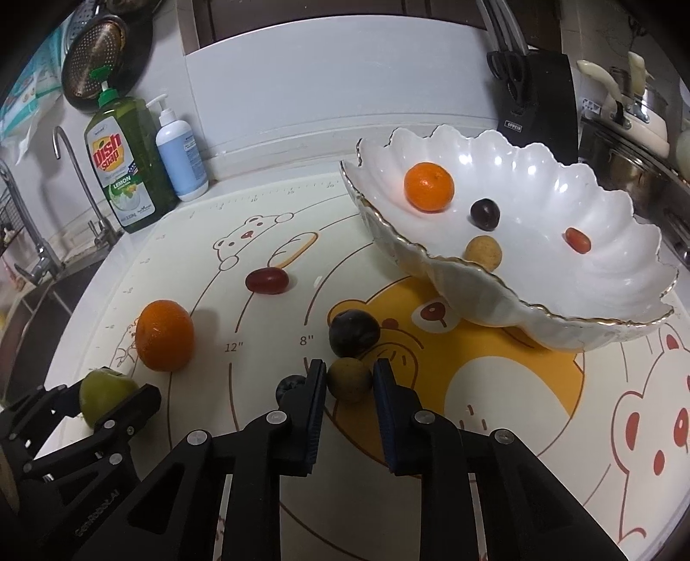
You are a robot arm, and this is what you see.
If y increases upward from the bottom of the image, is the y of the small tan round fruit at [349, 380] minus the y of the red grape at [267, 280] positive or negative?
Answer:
negative
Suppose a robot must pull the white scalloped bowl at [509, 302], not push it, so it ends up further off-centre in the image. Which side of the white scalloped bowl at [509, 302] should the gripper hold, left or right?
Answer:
right
